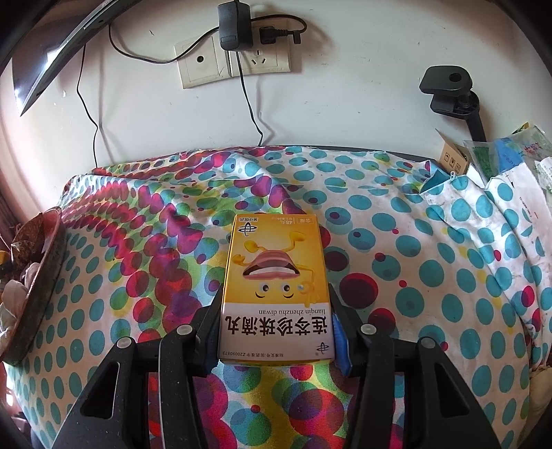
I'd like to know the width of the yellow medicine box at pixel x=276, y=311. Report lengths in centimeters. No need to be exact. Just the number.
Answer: 5
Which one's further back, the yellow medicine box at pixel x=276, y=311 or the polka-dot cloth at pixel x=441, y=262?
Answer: polka-dot cloth
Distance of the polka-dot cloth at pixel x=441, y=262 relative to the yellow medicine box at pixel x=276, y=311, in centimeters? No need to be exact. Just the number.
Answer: 15
